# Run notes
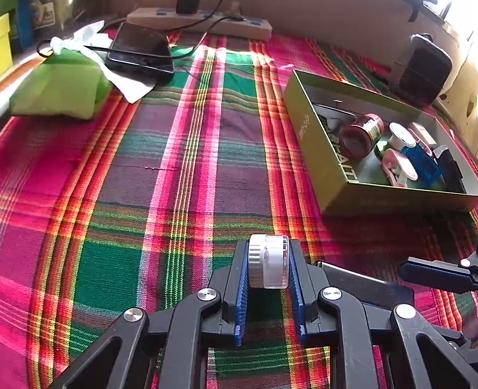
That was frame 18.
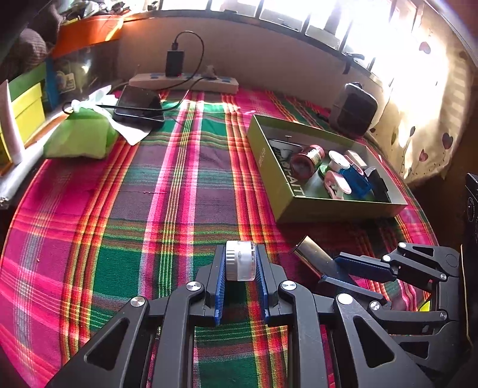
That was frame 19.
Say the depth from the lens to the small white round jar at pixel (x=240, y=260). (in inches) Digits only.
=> 4
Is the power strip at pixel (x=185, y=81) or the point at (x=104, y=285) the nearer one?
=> point at (x=104, y=285)
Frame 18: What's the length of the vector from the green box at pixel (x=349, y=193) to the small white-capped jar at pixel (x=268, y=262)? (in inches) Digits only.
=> 3
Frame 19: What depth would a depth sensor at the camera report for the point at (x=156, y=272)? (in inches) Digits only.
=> 4
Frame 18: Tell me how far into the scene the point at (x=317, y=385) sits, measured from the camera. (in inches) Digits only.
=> 4
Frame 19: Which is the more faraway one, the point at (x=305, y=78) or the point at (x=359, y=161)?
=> point at (x=305, y=78)
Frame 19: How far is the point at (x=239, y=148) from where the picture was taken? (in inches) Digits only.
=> 9
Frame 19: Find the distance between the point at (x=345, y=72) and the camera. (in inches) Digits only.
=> 16
